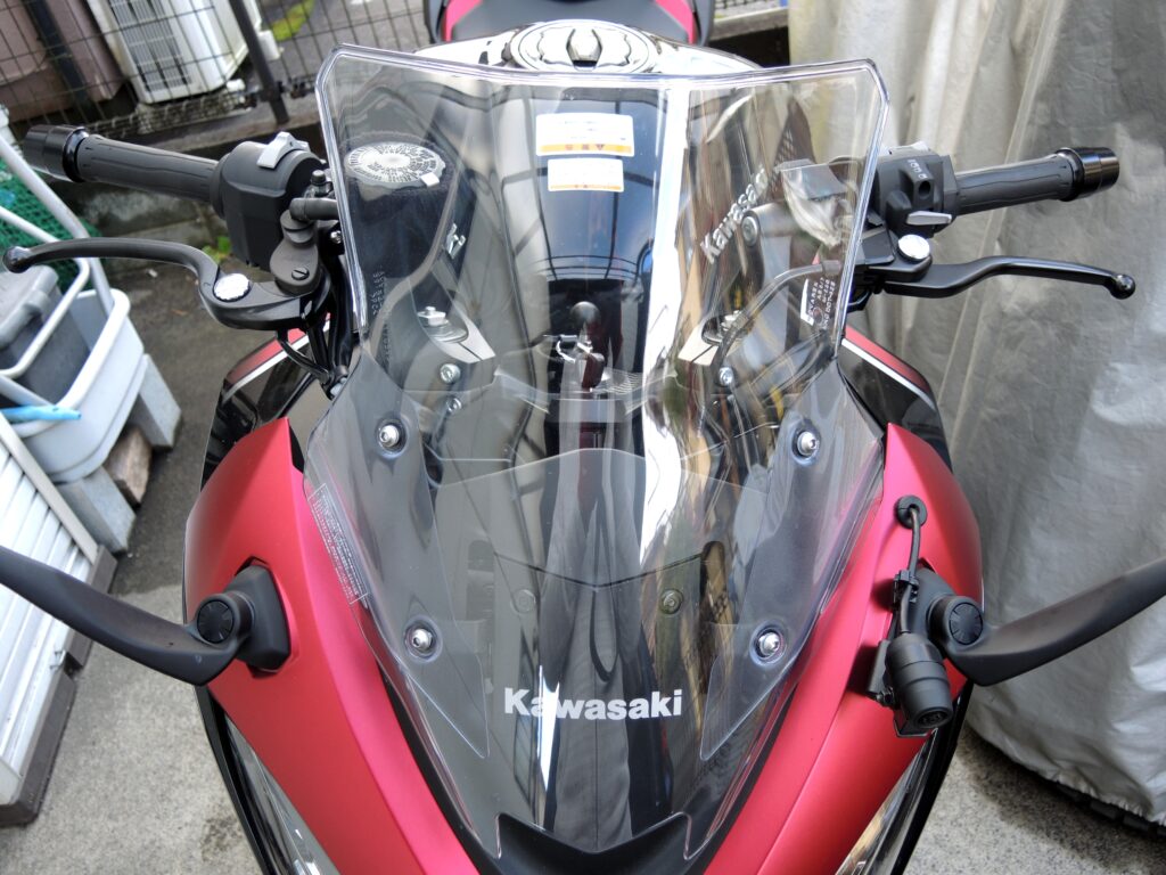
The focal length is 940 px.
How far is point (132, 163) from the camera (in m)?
0.69
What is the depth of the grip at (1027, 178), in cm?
71.0
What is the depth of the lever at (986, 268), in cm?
66.4
